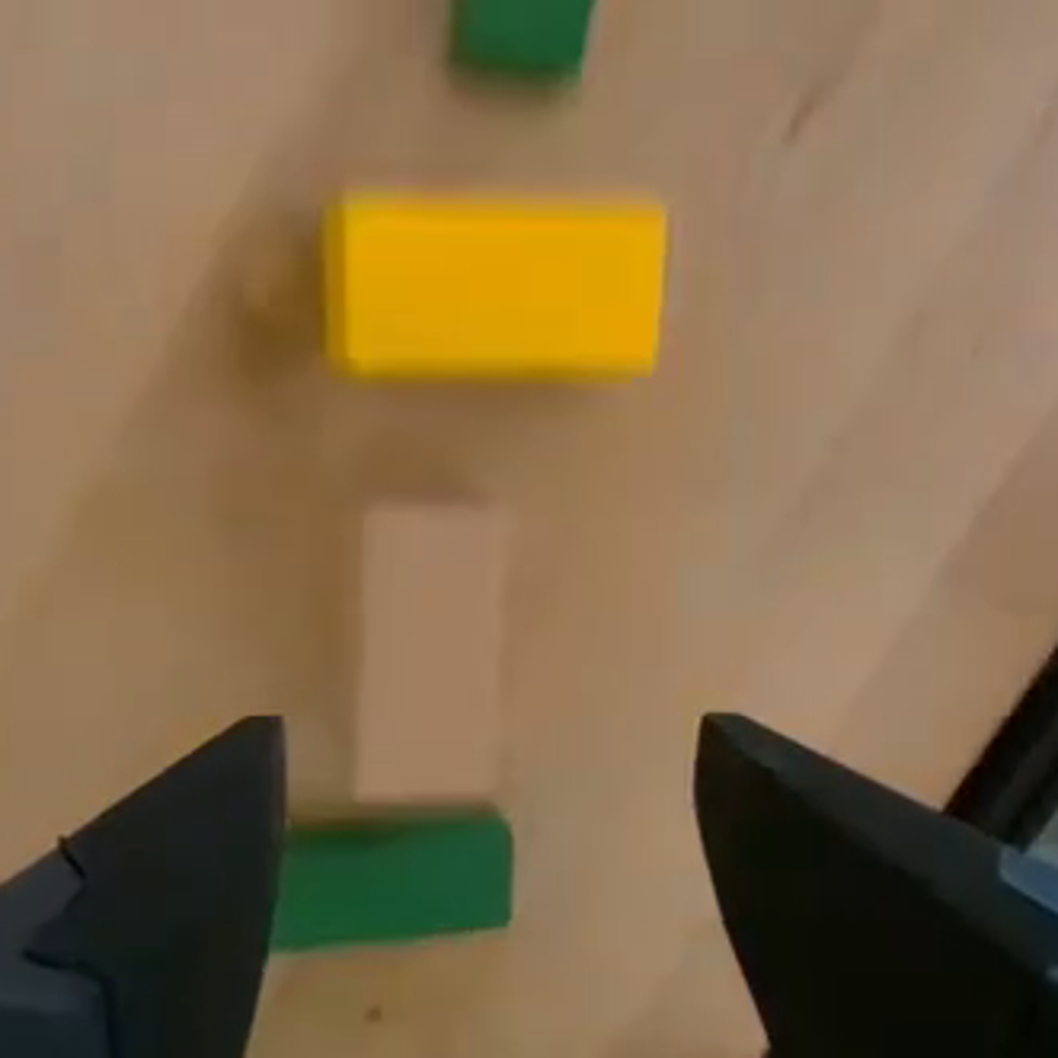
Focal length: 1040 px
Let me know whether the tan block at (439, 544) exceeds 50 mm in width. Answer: no
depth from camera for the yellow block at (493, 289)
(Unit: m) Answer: 0.203 m
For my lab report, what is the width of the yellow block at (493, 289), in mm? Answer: 33 mm
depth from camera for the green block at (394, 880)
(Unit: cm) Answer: 25.9 cm
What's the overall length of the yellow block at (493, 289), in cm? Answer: 6.8 cm
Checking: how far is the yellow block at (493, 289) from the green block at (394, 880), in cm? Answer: 14.5 cm
